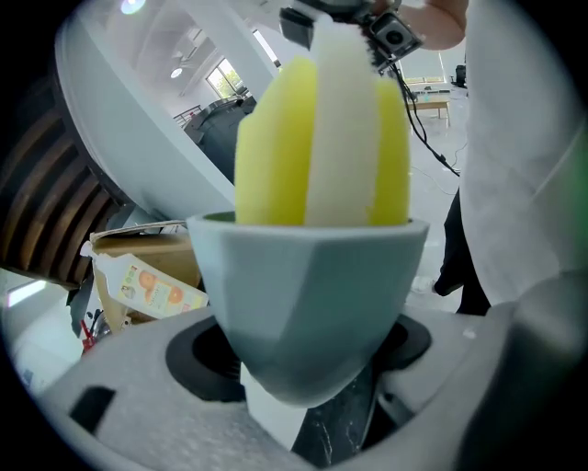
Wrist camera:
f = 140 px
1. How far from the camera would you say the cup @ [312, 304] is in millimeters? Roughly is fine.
39 millimeters
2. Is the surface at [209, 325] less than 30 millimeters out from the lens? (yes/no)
no
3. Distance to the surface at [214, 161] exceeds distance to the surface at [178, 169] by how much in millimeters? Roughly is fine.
204 millimeters
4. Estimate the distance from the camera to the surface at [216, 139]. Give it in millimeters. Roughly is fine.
689 millimeters
